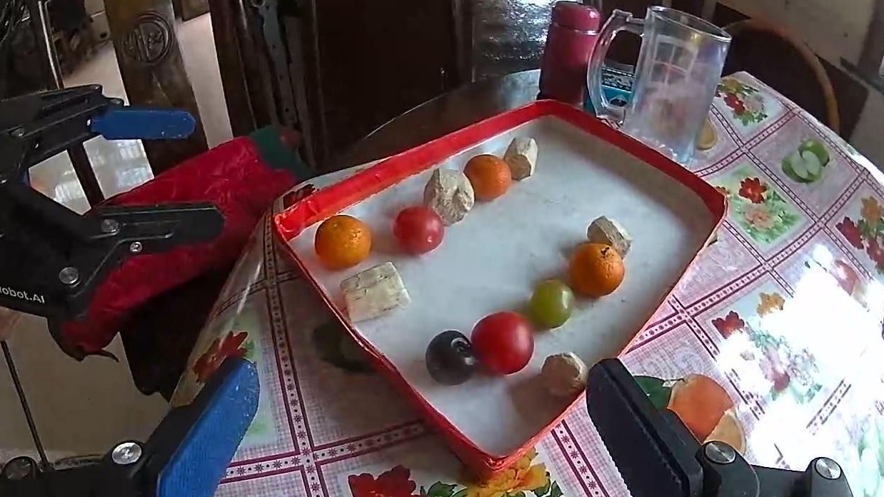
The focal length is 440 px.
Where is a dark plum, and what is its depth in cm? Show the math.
Location: (450, 357)
Edge pixels: (439, 333), (460, 383)
Size in the image = sqrt((460 - 439)**2 + (383 - 333)**2) = 54 px
Physical size ~ 2.7 cm
Distance = focal length * physical size / size in the image = 440 * 2.7 / 54 = 22.0 cm
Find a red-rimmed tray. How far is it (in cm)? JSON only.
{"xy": [712, 204], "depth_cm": 31.3}
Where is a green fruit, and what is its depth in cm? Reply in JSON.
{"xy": [551, 303], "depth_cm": 23.8}
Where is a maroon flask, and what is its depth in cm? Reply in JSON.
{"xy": [568, 43], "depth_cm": 50.4}
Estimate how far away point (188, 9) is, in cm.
339.1
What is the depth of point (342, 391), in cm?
21.9
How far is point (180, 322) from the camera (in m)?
0.55
